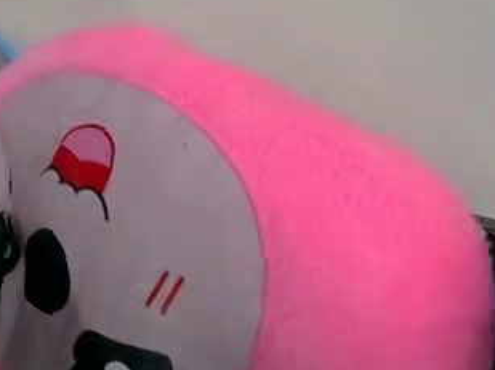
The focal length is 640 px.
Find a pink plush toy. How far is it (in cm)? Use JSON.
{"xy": [242, 337], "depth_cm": 7.7}
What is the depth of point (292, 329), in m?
0.074
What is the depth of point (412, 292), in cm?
7.4
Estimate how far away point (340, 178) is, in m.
0.080
